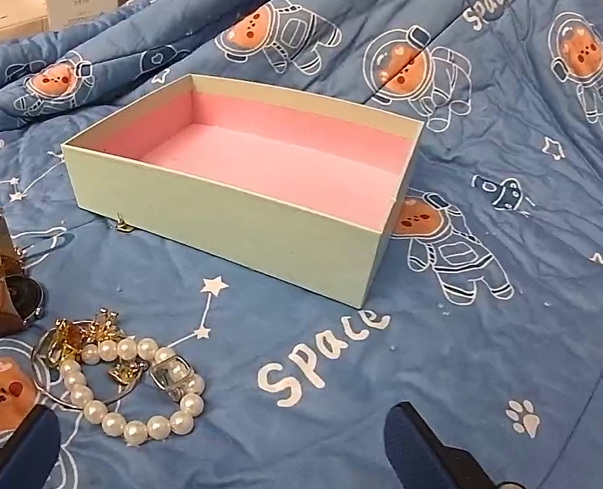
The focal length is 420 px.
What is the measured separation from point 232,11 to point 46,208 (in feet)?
0.962

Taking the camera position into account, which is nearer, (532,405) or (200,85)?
(532,405)

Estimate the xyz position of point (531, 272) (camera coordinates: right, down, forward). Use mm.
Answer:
(156, 15, 252)

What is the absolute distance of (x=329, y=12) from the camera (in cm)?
34.0

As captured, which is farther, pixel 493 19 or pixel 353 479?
pixel 493 19

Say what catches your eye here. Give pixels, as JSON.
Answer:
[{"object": "pearl bracelet", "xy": [138, 398]}]

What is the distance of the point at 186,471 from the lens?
0.135 meters

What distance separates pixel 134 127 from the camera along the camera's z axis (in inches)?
11.38

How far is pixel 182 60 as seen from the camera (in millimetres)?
376

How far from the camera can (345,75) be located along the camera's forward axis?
14.41 inches

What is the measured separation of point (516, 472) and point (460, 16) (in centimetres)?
36.3

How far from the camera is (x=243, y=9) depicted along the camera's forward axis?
410 mm

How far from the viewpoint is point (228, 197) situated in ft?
0.662

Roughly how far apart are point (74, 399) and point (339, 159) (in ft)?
0.845

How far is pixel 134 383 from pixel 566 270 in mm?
287

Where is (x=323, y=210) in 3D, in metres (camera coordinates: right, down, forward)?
(0.015, -0.023, 0.277)

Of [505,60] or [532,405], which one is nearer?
[532,405]

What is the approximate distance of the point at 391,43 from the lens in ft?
1.140
